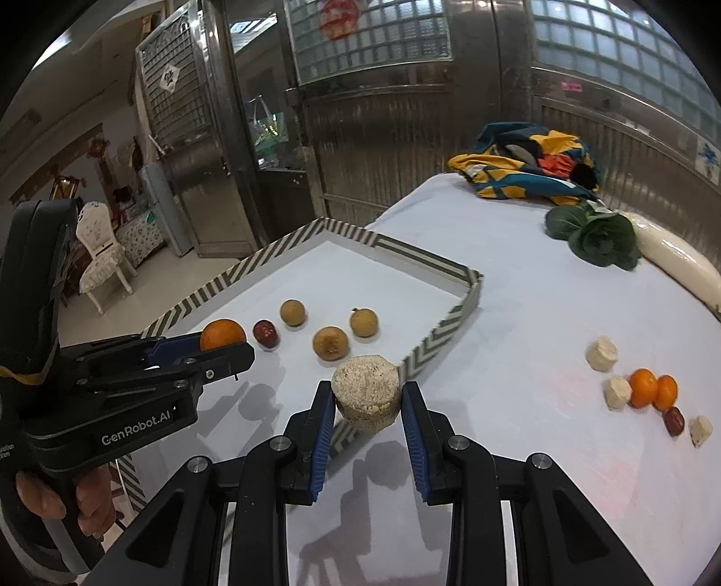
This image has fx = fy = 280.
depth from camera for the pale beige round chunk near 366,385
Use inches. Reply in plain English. It's roughly 4.4 in from the lens.
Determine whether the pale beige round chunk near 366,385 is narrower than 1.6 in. yes
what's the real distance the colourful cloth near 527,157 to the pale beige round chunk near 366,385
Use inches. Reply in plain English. Somewhere around 23.4 in.
